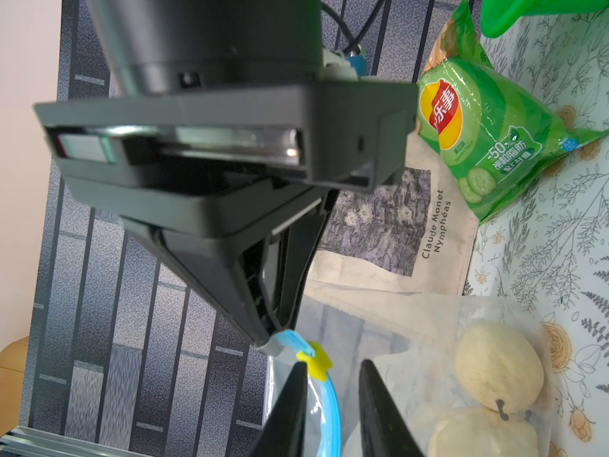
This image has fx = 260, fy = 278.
Query: I'm trying to figure out if the yellow slider at column 315, row 360 or the spot at pixel column 441, row 106 is closer to the camera. Which?
Result: The yellow slider at column 315, row 360
Query: Find the distance between the spot at pixel column 507, row 336 and the camera.
Result: About 216 millimeters
Query: please estimate depth for the pear at column 497, row 364
Result: About 213 millimeters
Query: Could you estimate how far the spot at pixel column 54, row 358 is from the camera?
Result: About 718 millimeters
Query: The pear at column 497, row 364 to the yellow slider at column 315, row 360, how far?
Result: About 210 millimeters
